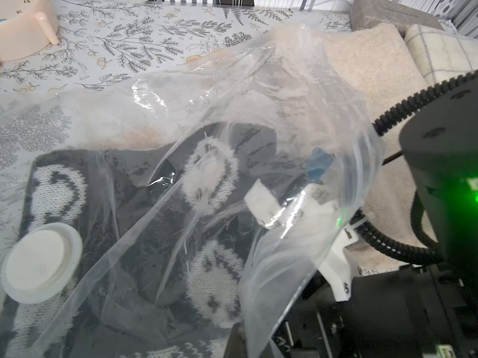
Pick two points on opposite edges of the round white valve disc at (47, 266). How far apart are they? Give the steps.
True size ~ 5.2 cm
Edges: (15, 243), (68, 281)
Size in the image = sqrt((68 - 15)**2 + (281 - 243)**2) = 65 px
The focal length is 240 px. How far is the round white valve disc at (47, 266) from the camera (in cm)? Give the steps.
Distance = focal length * true size / size in the image = 240 * 5.2 / 65 = 19.2 cm
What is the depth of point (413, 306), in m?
0.112
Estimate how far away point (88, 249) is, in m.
0.202
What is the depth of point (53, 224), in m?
0.203
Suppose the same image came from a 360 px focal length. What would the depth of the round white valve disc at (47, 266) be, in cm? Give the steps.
Distance = focal length * true size / size in the image = 360 * 5.2 / 65 = 28.8 cm
